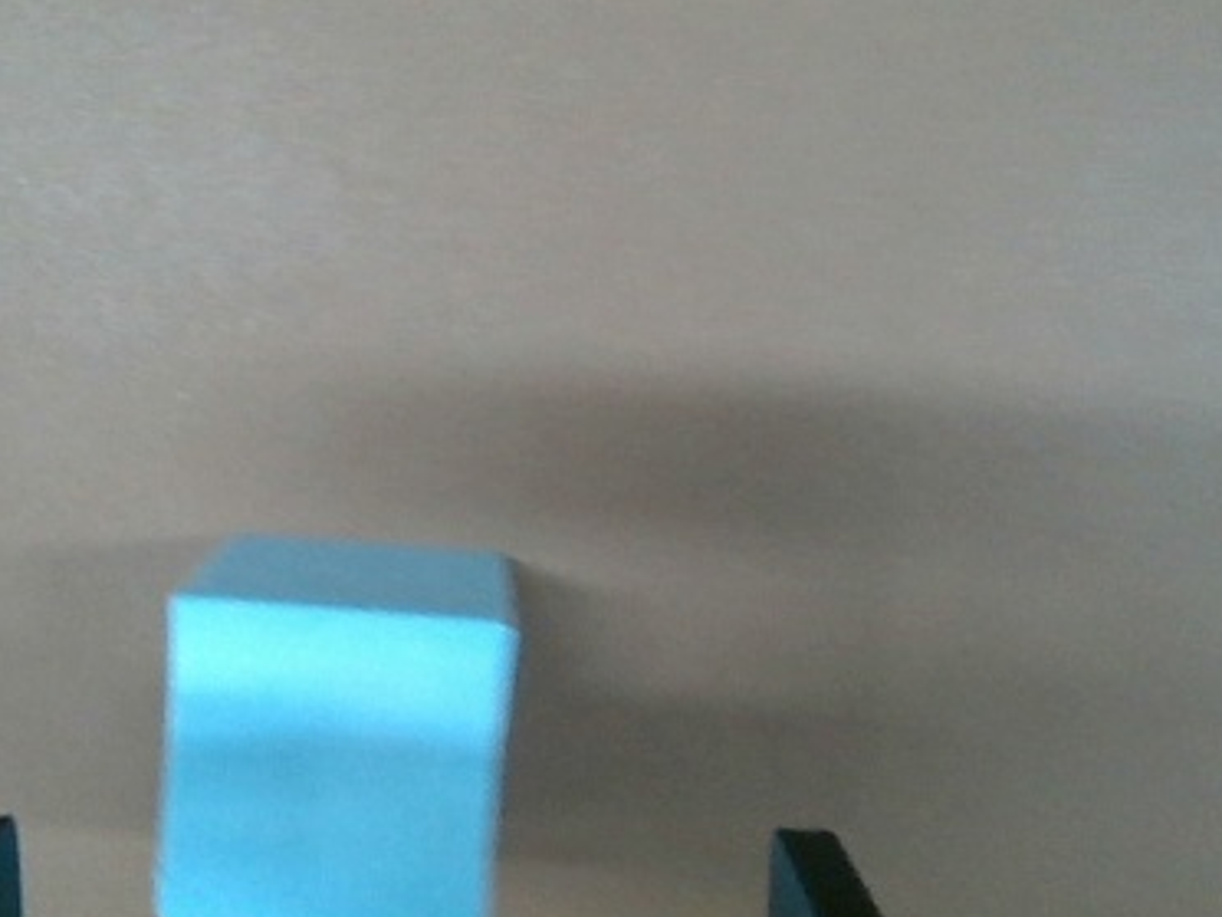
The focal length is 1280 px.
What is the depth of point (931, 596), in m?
0.275
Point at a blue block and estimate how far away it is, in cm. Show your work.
Position in the image: (339, 672)
Opposite edges: (168, 732), (499, 753)
Apparent span = sqrt((499 - 168)^2 + (753 - 732)^2) = 332 px
Real span ≈ 5.6 cm
Depth = focal length * real span / apparent span = 1280 * 5.6 / 332 = 21.6 cm
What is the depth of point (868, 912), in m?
0.131
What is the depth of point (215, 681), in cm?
21.4
